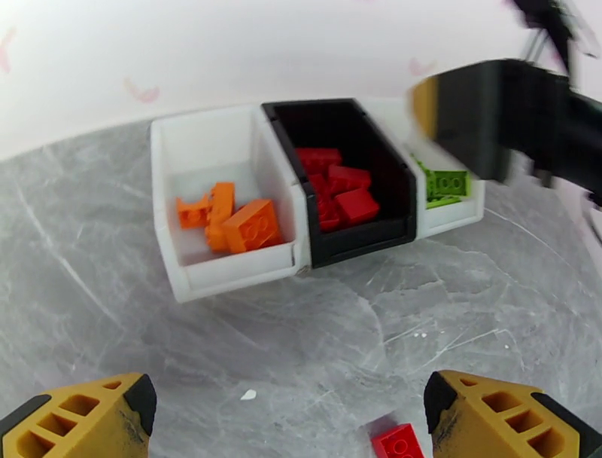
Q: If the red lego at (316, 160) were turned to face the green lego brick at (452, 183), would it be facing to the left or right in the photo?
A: right
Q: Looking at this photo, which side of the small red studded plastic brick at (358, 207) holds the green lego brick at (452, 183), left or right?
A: right
